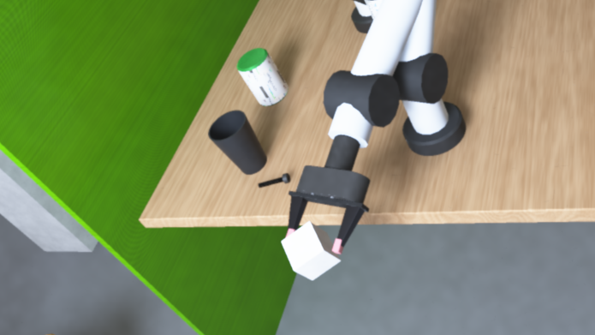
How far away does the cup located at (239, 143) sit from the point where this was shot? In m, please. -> 1.20
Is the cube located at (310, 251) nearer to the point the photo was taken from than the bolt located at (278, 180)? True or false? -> true
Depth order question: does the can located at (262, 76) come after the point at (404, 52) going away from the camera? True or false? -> true
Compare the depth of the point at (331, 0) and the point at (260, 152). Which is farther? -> point at (331, 0)
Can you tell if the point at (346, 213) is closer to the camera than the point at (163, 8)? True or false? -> true
